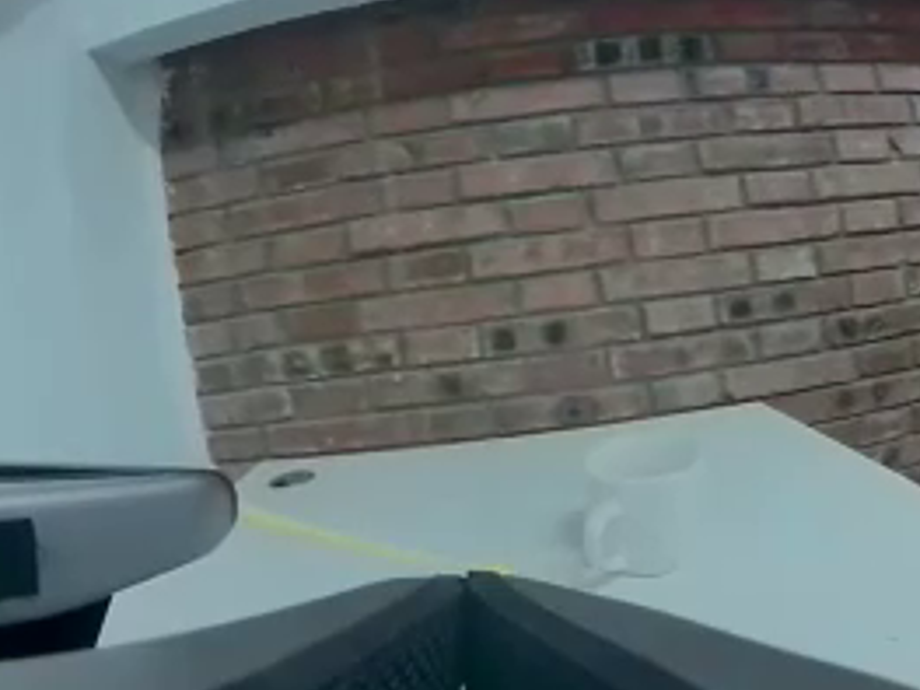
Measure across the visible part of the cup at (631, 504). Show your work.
True size ~ 7.8 cm
Edges: (589, 504), (690, 504)
Apparent size = 690 - 589 = 101 px
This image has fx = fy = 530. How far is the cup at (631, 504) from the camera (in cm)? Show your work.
Distance from the camera = focal length * true size / apparent size = 530 * 7.8 / 101 = 40.9 cm
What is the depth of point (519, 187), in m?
0.76
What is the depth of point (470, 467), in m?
0.70
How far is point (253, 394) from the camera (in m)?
0.81
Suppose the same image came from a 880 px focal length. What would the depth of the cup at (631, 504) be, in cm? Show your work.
Distance from the camera = focal length * true size / apparent size = 880 * 7.8 / 101 = 68.0 cm
